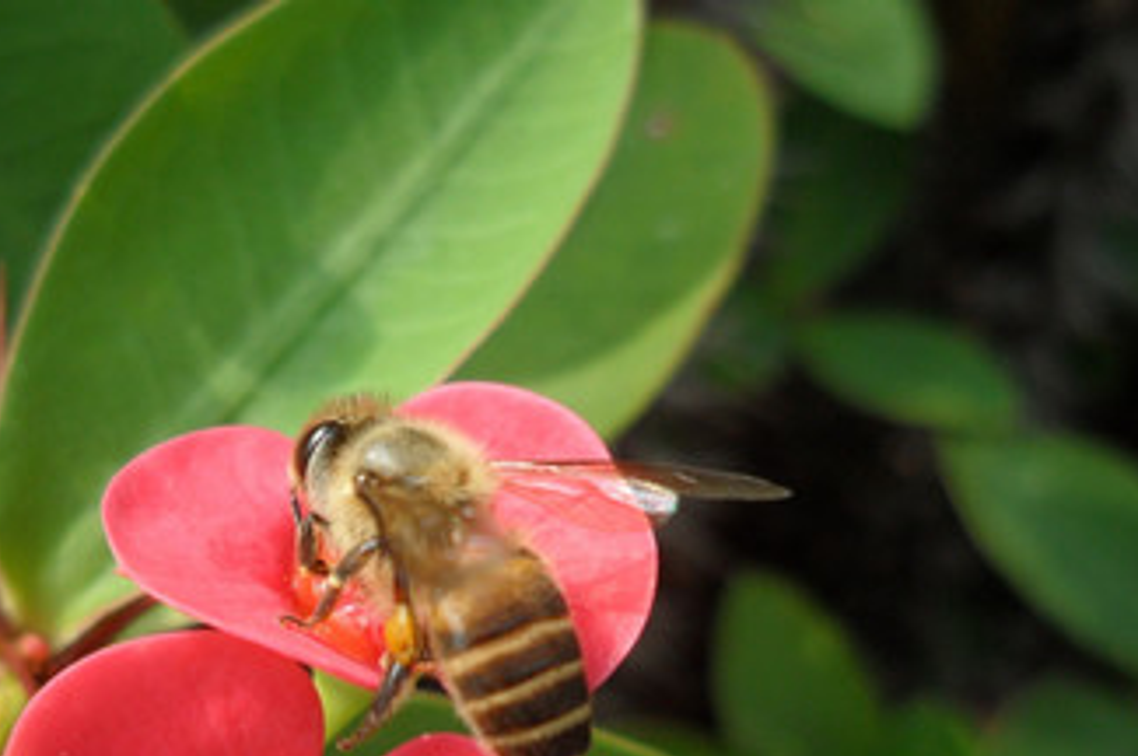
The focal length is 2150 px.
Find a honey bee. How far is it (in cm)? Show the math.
Location: (463, 572)
Endpoints: (302, 432), (590, 705)
Size in the image = √((590 − 302)² + (705 − 432)²) = 397 px
Physical size ≈ 1.1 cm
Depth = focal length × physical size / size in the image = 2150 × 1.1 / 397 = 6.0 cm
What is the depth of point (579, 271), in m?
0.077
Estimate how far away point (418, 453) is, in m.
0.062
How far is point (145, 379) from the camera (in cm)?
6.7
